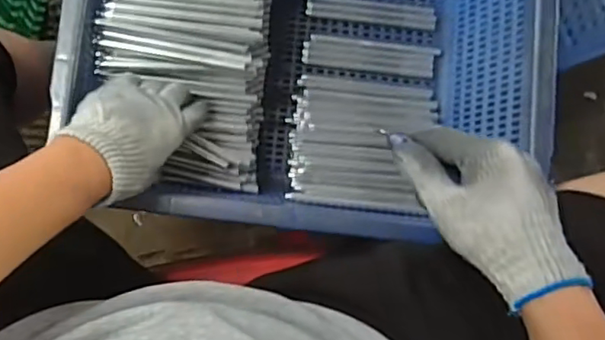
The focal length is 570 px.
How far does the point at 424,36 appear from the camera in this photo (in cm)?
66.9

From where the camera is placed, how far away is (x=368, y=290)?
19.06 inches

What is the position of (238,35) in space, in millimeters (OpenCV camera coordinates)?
(-63, -128, 533)

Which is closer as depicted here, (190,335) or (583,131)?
(190,335)

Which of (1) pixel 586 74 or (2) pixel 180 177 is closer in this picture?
(2) pixel 180 177

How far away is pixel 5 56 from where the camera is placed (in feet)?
1.598

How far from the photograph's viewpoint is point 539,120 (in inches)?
21.61

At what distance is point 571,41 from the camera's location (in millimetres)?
716

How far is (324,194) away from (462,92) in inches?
7.90

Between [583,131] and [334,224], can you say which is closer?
[334,224]

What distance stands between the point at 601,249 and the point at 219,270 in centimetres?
30.1

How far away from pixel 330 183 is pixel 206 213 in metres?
0.140

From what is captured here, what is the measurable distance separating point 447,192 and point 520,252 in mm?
55

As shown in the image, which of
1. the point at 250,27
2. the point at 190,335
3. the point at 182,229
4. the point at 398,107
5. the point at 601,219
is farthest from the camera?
the point at 182,229

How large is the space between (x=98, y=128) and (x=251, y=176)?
0.605ft

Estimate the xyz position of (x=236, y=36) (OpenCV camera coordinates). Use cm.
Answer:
(-6.5, -12.7, 53.2)

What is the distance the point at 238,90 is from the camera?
54.4cm

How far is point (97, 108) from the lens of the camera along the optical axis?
42.4 centimetres

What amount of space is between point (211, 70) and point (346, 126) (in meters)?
0.170

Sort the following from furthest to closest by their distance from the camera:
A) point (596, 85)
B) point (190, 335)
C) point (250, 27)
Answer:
point (596, 85) → point (250, 27) → point (190, 335)

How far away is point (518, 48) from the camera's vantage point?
1.898 ft

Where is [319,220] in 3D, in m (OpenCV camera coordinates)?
(0.011, 0.043, 0.497)

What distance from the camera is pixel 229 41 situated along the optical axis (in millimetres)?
532
